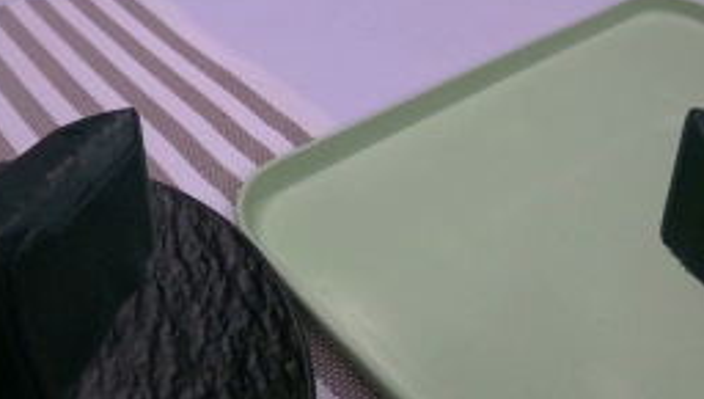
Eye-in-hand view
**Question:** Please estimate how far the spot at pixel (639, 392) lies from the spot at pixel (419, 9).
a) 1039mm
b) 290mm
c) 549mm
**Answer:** b

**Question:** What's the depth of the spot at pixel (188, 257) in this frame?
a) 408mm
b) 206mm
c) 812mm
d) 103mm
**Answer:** b

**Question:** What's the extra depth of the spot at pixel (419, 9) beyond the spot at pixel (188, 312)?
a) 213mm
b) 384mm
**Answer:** a

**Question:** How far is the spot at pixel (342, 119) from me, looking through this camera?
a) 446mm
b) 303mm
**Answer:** b

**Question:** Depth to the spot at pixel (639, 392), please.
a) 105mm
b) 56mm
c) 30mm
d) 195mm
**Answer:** d

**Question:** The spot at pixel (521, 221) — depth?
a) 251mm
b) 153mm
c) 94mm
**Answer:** a

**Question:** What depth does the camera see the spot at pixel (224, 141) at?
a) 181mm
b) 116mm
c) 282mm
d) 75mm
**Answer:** c

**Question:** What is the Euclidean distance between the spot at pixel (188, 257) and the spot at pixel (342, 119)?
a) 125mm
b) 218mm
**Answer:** a

